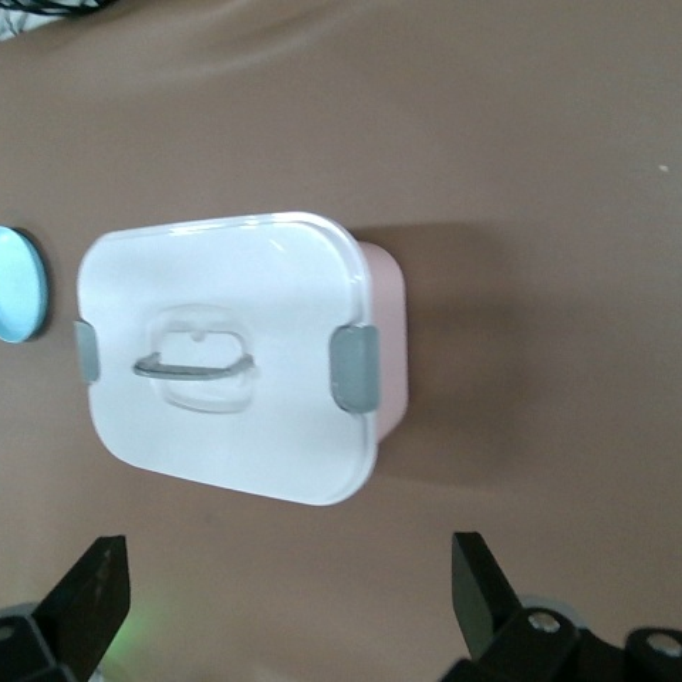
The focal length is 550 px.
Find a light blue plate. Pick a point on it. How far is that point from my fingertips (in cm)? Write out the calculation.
Where the fingertips would meet: at (289, 543), depth: about 16.4 cm
Light blue plate: at (7, 269), depth: about 88.0 cm
Ahead = object depth - fingertip depth = 88.0 - 16.4 = 71.6 cm
Right of the fingertips: about -50.2 cm
Down from the fingertips: about -17.9 cm
Total distance = sqrt(ahead^2 + right^2 + down^2) = sqrt(71.6^2 + (-50.2)^2 + (-17.9)^2) = 89.3 cm
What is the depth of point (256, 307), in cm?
45.0
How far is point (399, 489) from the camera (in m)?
0.580
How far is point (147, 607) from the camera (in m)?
0.835
